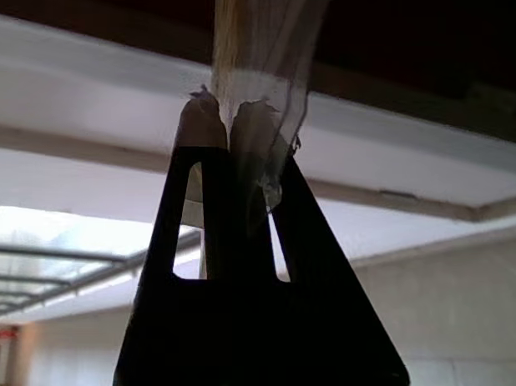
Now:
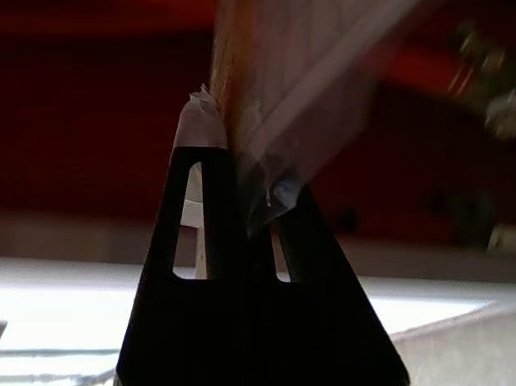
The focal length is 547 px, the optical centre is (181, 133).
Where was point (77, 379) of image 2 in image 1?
[52, 281]
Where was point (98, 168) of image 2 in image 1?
out of view
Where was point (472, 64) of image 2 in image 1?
out of view
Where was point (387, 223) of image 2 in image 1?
[377, 69]
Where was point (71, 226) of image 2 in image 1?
[96, 4]
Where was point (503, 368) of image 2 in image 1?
[455, 296]
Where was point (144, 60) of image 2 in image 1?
out of view
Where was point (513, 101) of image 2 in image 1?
out of view
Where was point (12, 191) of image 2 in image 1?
out of view
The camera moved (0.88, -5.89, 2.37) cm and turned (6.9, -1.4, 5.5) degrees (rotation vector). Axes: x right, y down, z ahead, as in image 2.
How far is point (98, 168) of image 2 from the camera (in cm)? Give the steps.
Match in image 1: out of view, so can't triangulate
Depth ≈ 26.2 cm
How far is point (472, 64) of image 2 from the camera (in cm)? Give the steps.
Match in image 1: out of view, so can't triangulate
Depth ≈ 25.1 cm
